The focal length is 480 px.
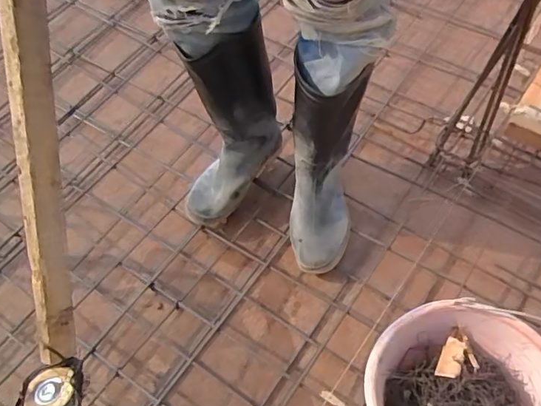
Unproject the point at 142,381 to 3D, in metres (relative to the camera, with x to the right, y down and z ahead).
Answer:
(-0.236, 0.329, 0.860)

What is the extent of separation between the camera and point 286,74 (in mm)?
1329

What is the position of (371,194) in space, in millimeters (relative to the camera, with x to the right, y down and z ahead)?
(220, -16, 1068)

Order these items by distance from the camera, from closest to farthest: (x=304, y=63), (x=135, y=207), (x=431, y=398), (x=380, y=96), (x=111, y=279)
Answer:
(x=431, y=398), (x=304, y=63), (x=111, y=279), (x=135, y=207), (x=380, y=96)

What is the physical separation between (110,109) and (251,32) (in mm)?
623

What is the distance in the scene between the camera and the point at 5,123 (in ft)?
4.145

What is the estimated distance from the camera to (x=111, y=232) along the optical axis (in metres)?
1.057

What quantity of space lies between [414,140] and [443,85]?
0.747 feet

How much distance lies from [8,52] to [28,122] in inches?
2.36

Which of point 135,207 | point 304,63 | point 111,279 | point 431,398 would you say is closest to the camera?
point 431,398

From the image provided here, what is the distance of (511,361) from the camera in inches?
26.84

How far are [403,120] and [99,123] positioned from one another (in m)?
0.744

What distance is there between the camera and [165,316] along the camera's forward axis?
0.946 m

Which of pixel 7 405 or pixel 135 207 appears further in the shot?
pixel 135 207

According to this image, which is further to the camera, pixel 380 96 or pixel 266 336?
pixel 380 96

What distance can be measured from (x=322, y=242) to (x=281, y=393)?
28.6 centimetres

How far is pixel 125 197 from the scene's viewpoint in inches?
42.75

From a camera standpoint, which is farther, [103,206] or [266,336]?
[103,206]

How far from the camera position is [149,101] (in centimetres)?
125.2

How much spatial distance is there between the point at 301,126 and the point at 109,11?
0.991 m

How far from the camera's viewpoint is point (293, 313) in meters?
0.927

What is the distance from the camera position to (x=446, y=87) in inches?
50.04

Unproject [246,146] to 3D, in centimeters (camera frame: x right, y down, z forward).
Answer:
(-4.7, -10.9, 94.2)
